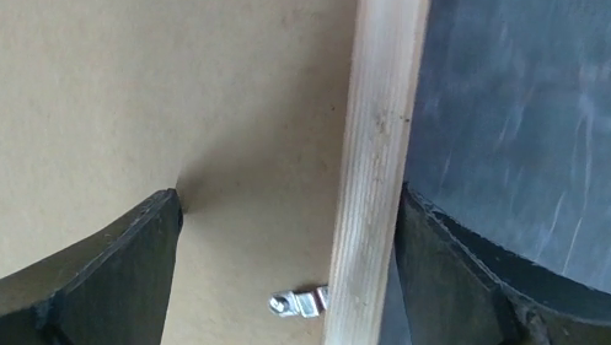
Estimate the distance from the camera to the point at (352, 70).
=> 14.0 cm.
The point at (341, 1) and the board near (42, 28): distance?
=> 8.4 cm.
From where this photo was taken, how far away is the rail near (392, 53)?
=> 13.7 cm.
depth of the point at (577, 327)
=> 5.6 cm.
